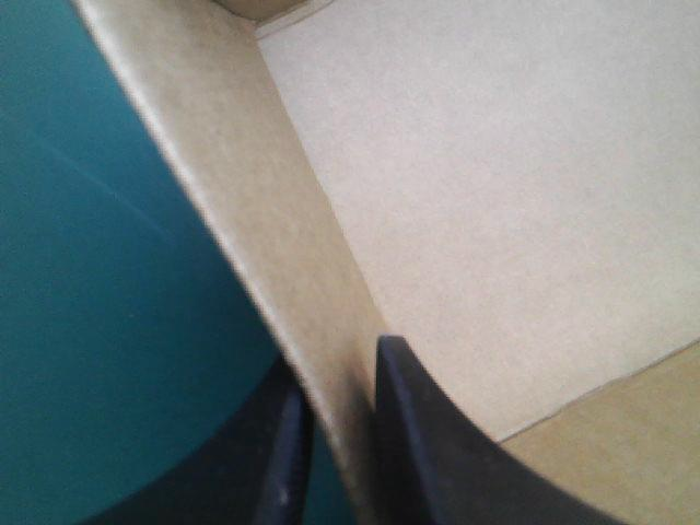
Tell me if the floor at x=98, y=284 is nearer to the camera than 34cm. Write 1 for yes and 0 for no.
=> 1
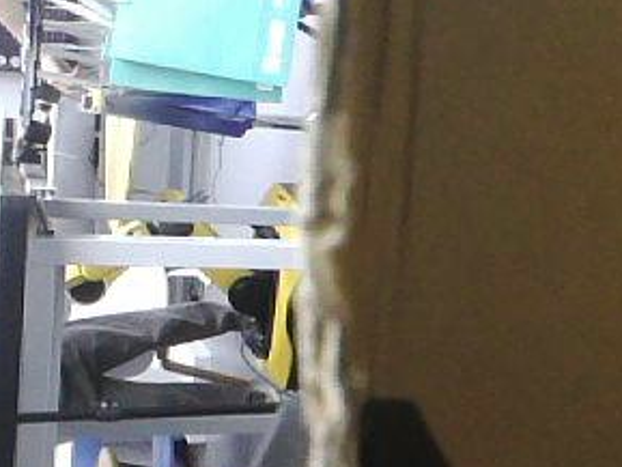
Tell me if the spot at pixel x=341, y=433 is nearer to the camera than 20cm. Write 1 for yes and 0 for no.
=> 1
